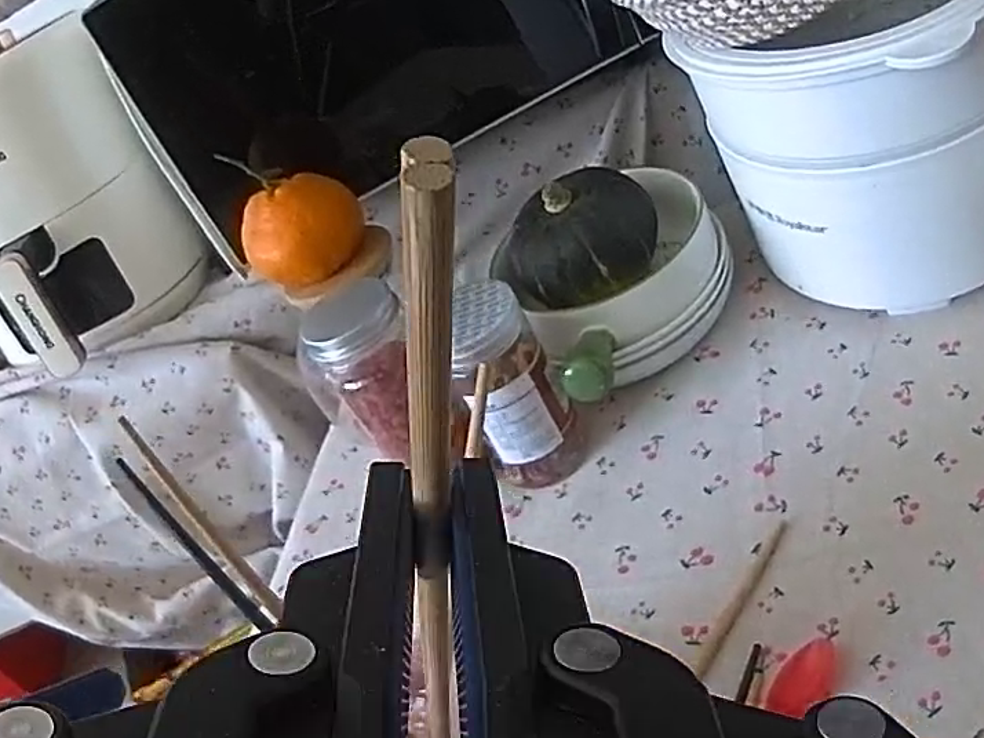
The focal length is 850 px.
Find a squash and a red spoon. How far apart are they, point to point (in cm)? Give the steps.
Squash: at (579, 242), depth ≈ 51.5 cm
Red spoon: at (809, 677), depth ≈ 30.5 cm
Gap across the image ≈ 20.2 cm
Depth gap = 51.5 - 30.5 = 21.0 cm
Distance = sqrt(gap across the image^2 + depth gap^2) = sqrt(20.2^2 + 21.0^2) = 29.1 cm
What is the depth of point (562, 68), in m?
0.663
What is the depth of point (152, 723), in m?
0.068
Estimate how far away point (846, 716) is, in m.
0.066
